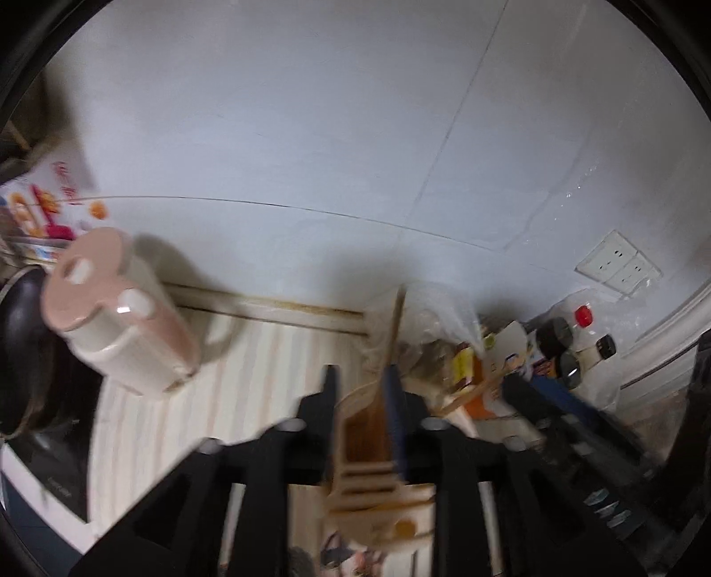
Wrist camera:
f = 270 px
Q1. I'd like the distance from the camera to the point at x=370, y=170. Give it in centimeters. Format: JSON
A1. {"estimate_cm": 22.2}

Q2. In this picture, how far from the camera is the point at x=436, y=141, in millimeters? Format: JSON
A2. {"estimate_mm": 191}

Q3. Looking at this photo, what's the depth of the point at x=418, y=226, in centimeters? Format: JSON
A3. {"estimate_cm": 27.7}

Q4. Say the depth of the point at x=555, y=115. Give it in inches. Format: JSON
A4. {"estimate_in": 5.6}

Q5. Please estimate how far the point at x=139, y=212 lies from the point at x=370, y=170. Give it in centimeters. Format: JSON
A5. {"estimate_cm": 29.5}

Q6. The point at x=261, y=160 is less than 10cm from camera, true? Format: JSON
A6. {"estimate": false}

